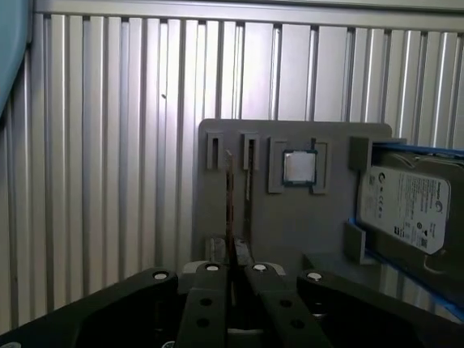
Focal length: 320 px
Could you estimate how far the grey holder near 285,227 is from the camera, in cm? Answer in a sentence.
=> Seen from the camera, the grey holder near 285,227 lies at a depth of 34.3cm.
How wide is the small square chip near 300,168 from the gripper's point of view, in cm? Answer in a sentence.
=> The span of the small square chip near 300,168 from edge to edge is 3.3cm.
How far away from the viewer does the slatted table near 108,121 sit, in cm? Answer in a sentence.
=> The distance between the lens and the slatted table near 108,121 is 33.7cm.
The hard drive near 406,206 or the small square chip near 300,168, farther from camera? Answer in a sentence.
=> Out of the hard drive near 406,206 and the small square chip near 300,168, the one further from the camera is the small square chip.
